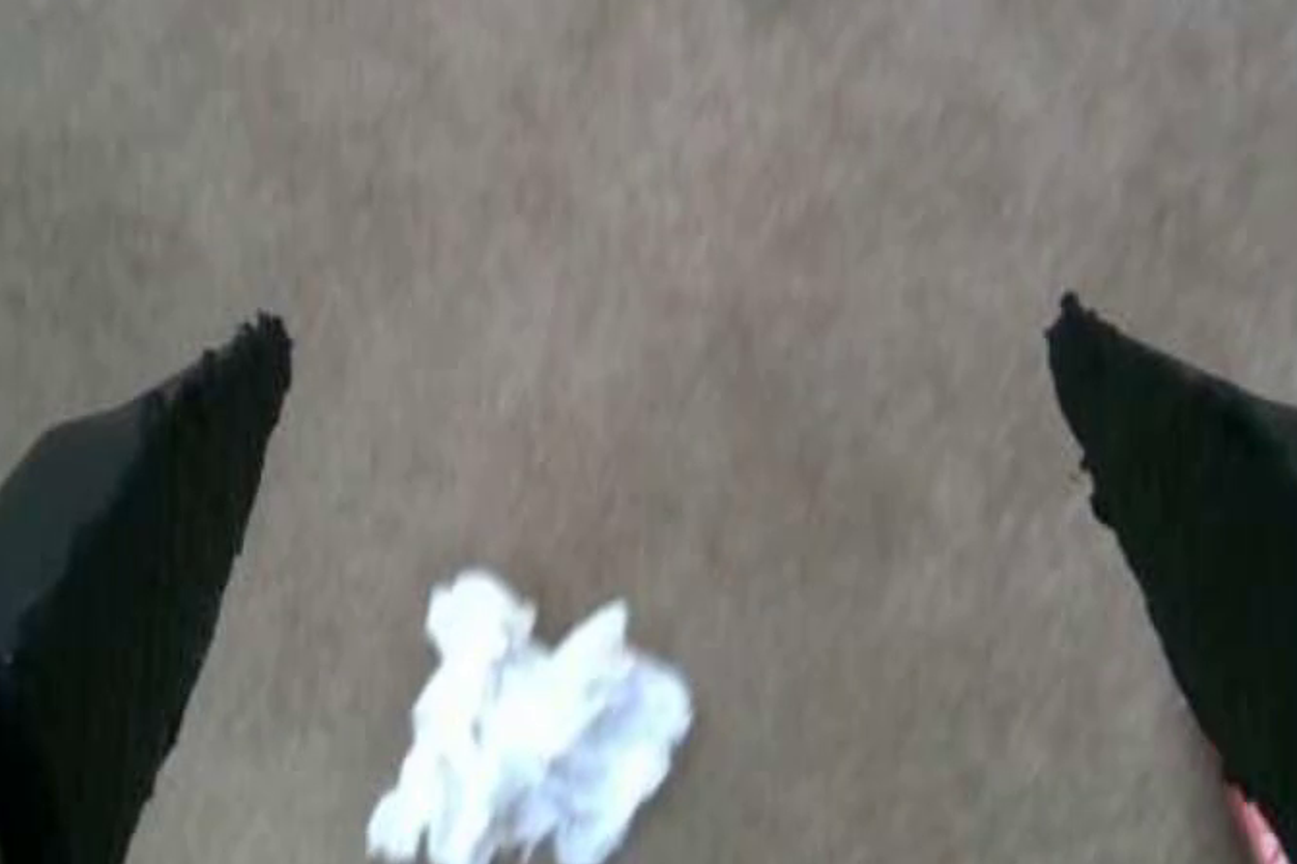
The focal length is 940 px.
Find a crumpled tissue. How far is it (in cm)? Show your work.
Location: (532, 750)
Edges: (409, 741), (642, 805)
Size in pixels = sqrt((642 - 409)**2 + (805 - 741)**2) = 242 px
True size ~ 7.5 cm
Distance = focal length * true size / size in pixels = 940 * 7.5 / 242 = 29.1 cm
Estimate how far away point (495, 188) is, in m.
0.361
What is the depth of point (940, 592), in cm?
32.4
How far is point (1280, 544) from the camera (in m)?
0.085
